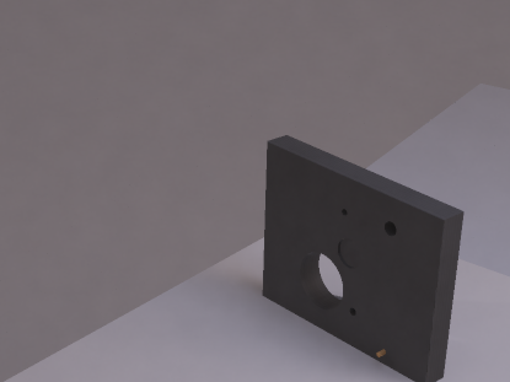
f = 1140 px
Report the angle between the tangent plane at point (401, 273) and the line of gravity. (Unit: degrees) 0°.
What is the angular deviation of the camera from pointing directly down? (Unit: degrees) 65°.
